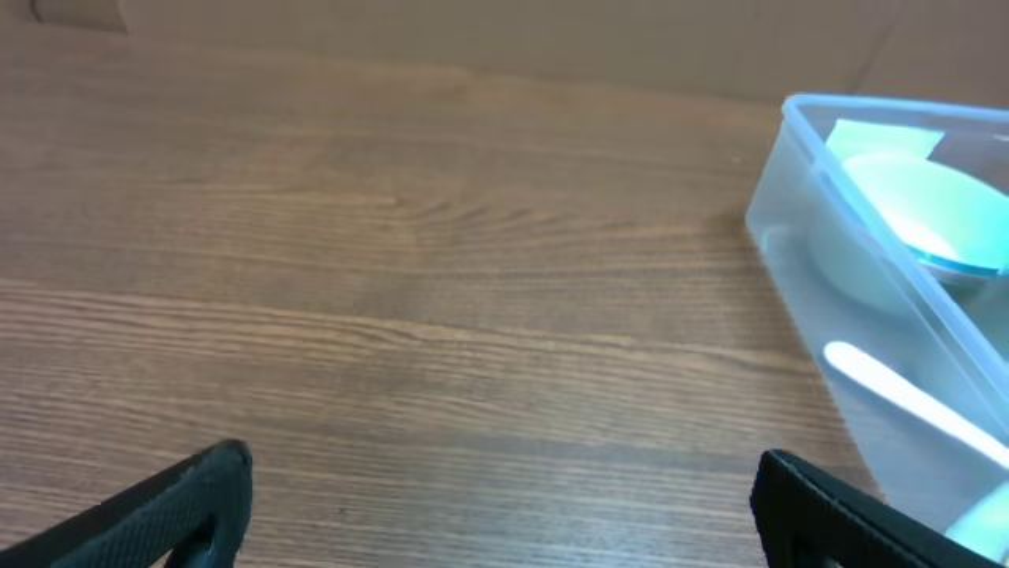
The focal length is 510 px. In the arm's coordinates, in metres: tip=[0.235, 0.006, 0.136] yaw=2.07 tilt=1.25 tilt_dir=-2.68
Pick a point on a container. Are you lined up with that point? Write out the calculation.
Container: pixel (804, 237)
Going straight down, the gripper lands: below the image
Gap right in the image ≈ 0.200 m
Gap up in the image ≈ 0.208 m
Image right, in the arm's axes = (cos(yaw), sin(yaw)) = (cos(2.07), sin(2.07)) = (-0.479, 0.878)
Image up, in the arm's axes = (-sin(yaw), cos(yaw)) = (-0.878, -0.479)
Move = gap right × image right + gap up × image up = 0.200 × (-0.479, 0.878) + 0.208 × (-0.878, -0.479) = (-0.278, 0.076) m
Target = tip + move = (0.235, 0.006) + (-0.278, 0.076) = (-0.043, 0.082) m
Length of the move = √((-0.278)² + 0.076²) = 0.288 m
Lined up (within 0.02 m)? 0.288 ≥ 0.02, so no
